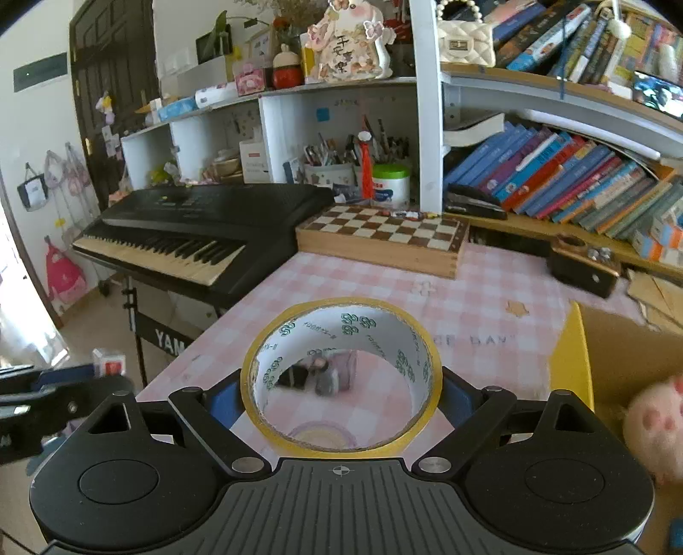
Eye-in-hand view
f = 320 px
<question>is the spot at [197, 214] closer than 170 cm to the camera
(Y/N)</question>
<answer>Y</answer>
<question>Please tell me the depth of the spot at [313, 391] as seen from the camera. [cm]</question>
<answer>It's 31.7 cm away.</answer>
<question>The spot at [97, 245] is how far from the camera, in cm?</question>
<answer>I'd estimate 74.4 cm.</answer>
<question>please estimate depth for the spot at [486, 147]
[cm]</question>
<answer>About 53.0 cm from the camera.</answer>
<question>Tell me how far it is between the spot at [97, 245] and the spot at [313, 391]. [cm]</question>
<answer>They're about 86.3 cm apart.</answer>
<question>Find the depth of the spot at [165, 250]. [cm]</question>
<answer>I'd say 61.6 cm.</answer>
